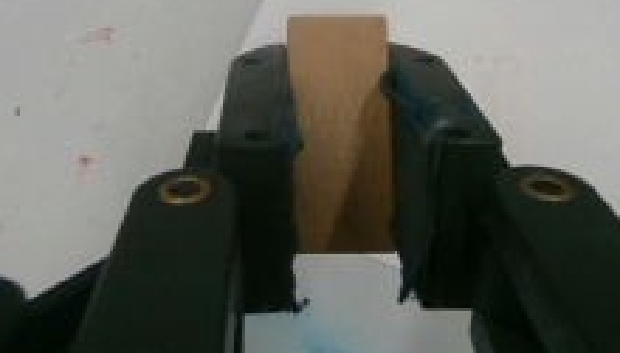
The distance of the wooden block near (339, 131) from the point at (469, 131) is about 1.0 inches.
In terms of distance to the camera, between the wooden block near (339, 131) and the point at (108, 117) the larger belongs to the point at (108, 117).
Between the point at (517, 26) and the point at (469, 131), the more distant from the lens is the point at (517, 26).
